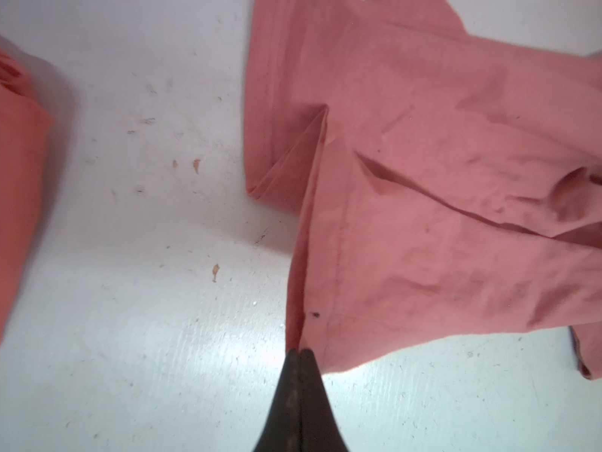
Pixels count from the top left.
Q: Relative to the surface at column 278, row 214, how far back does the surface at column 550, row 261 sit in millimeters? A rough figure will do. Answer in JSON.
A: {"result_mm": 43}
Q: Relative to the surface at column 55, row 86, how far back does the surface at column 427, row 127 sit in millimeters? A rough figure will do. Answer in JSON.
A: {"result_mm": 45}
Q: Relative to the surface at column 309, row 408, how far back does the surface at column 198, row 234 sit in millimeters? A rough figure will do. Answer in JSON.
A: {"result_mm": 90}
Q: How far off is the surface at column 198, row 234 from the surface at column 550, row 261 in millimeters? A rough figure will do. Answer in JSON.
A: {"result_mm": 277}
